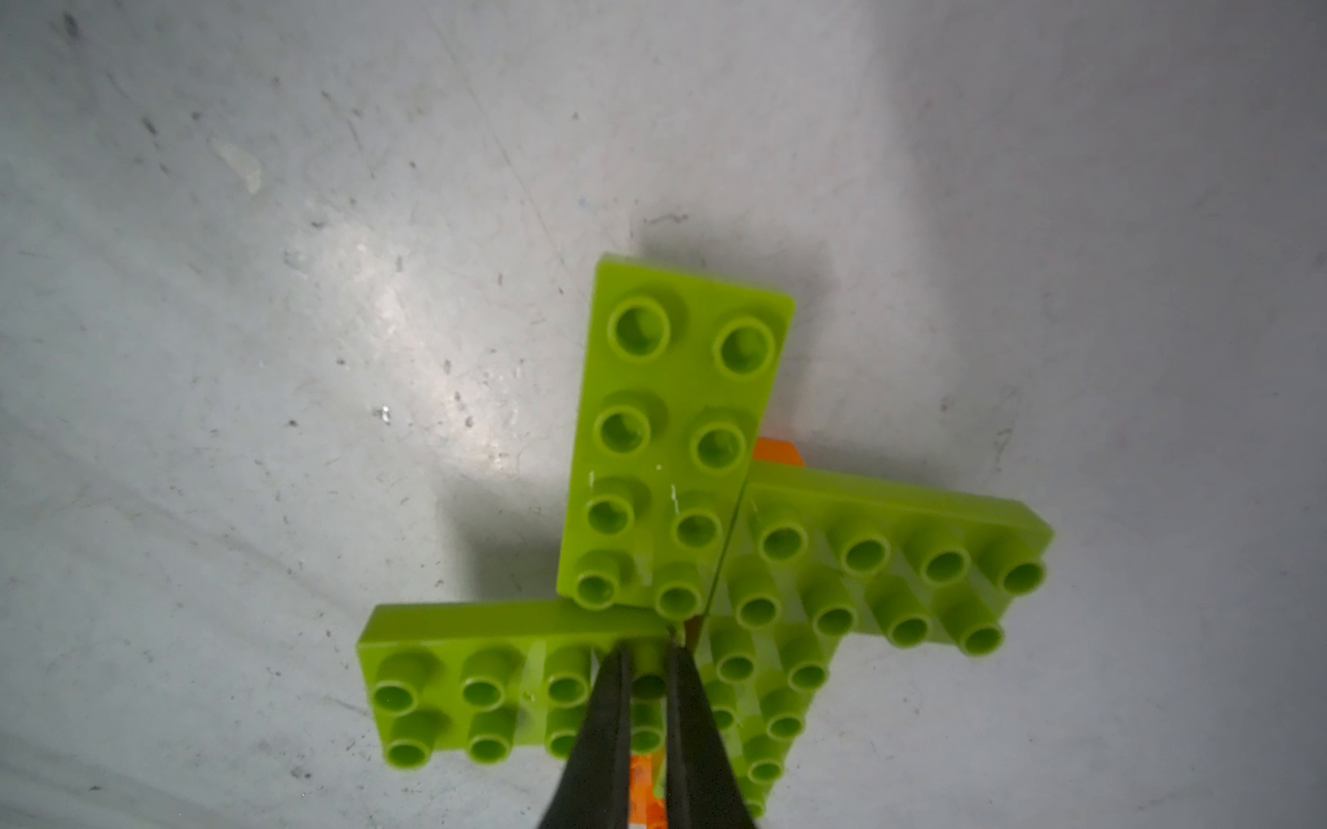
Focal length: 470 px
* **estimated width of the lime-green lego brick near 684,347:** 0.029 m
